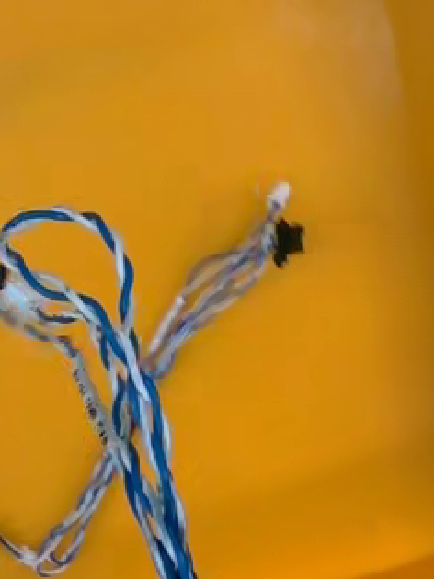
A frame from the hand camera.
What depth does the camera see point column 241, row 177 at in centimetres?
24.1

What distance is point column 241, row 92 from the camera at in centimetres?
23.8

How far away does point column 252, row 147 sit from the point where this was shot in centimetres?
24.0

